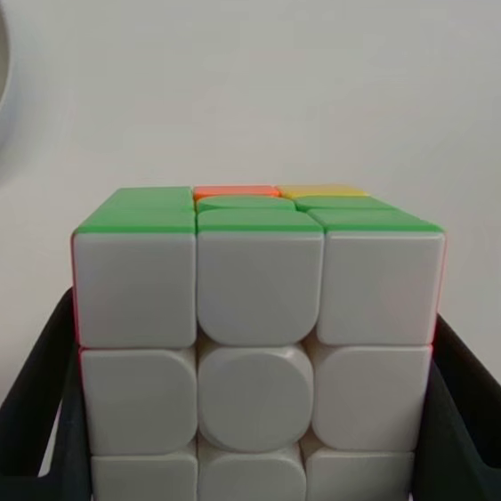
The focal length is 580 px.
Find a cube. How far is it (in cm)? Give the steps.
Pixel: (139, 382)
Edge pixels: (85, 402), (196, 400)
Apparent size = √((196 - 85)² + (402 - 400)²) = 111 px
Real size ≈ 1.9 cm
Distance = focal length × real size / apparent size = 580 × 1.9 / 111 = 9.9 cm
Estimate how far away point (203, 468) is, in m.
0.106
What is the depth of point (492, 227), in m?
0.344
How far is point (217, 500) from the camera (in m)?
0.108
